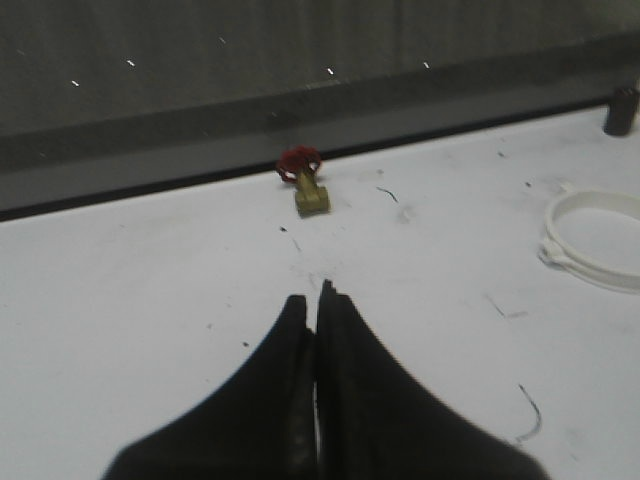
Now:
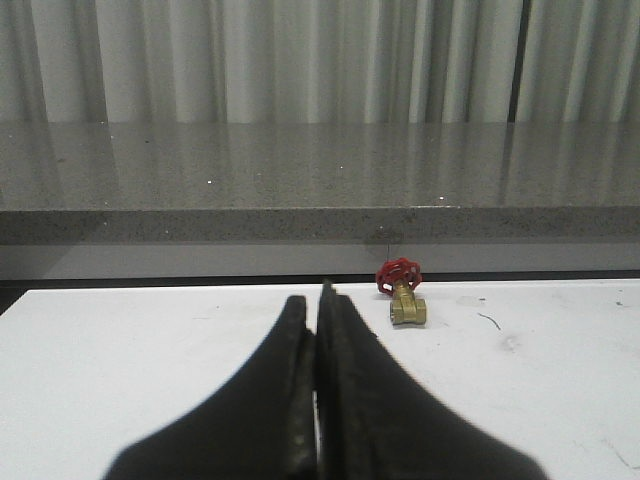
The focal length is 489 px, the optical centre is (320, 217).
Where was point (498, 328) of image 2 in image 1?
[395, 200]
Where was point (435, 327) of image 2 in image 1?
[338, 210]
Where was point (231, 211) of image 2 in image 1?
[108, 122]
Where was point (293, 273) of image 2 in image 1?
[193, 174]
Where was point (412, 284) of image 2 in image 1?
[313, 169]
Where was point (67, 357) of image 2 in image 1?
out of view
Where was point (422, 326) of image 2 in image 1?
[326, 211]
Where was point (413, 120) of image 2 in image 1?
out of view
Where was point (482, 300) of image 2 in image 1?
[379, 173]
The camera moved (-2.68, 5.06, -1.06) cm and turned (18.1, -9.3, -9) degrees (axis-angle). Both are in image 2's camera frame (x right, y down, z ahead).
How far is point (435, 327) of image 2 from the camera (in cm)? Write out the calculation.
In image 1: (338, 210)
Lens distortion: small
With the camera's turn undone = (338, 210) rotated by (-18.1, 9.3, 9) degrees = (410, 380)
Disparity in y = 380 - 327 = 53 px
Pixels from centre = 380 - 217 = 163 px
Depth = (focal length * move down - pixels from centre * move ahead) / disparity = (489 * 5.06 - 163 * (-1.06)) / 53 = (2474.34 - (-172.78)) / 53 = 2647.12 / 53 = 49.9 cm
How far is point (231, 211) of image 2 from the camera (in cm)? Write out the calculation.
In image 1: (108, 122)
Lens distortion: small
With the camera's turn undone = (108, 122) rotated by (-18.1, 9.3, 9) degrees = (204, 255)
Disparity in y = 255 - 211 = 44 px
Pixels from centre = 255 - 217 = 38 px
Depth = (focal length * move down - pixels from centre * move ahead) / disparity = (489 * 5.06 - 38 * (-1.06)) / 44 = (2474.34 - (-40.28)) / 44 = 2514.62 / 44 = 57.2 cm
